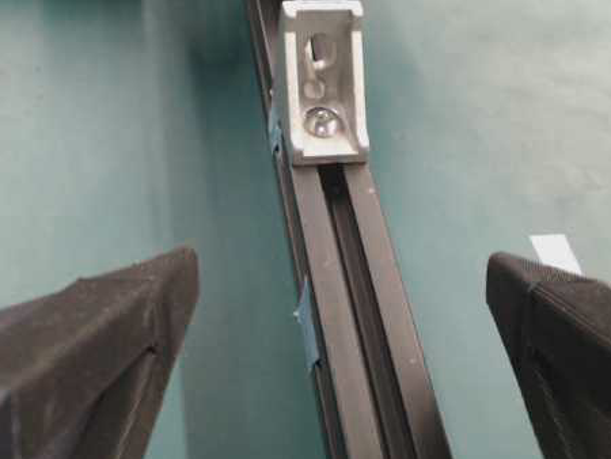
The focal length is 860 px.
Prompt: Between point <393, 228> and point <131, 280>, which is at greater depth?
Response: Point <393, 228>.

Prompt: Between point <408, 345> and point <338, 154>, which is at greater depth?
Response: Point <338, 154>.

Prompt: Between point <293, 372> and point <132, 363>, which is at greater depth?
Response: Point <293, 372>.

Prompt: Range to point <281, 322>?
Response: Roughly 21.7cm.

